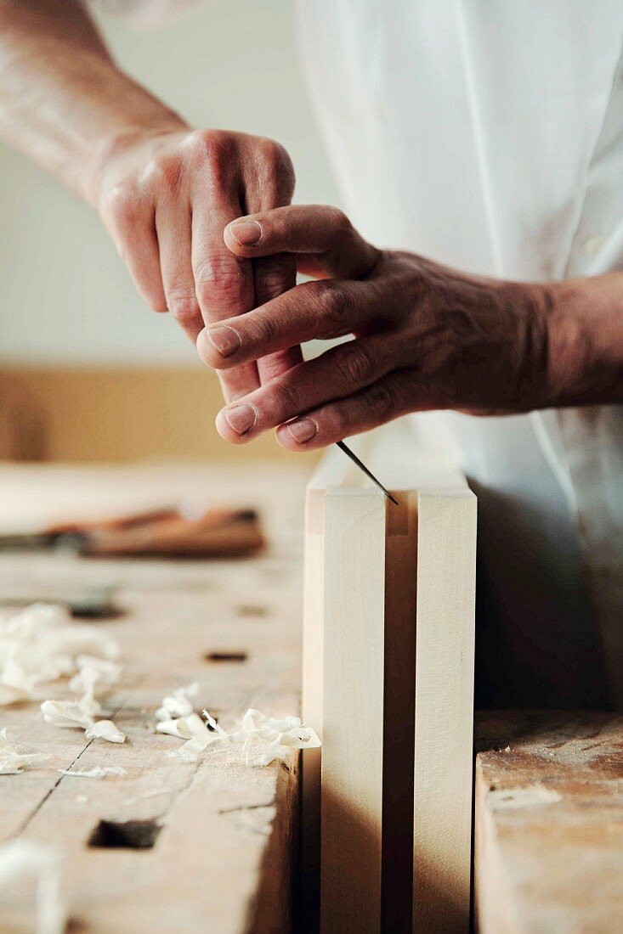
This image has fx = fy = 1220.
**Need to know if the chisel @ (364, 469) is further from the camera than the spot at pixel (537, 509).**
No

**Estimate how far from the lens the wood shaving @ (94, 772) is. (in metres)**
0.567 m

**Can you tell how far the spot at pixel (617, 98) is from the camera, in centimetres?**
72.0 cm

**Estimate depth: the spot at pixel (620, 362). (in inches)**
26.6 in

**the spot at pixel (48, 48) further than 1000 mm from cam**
No

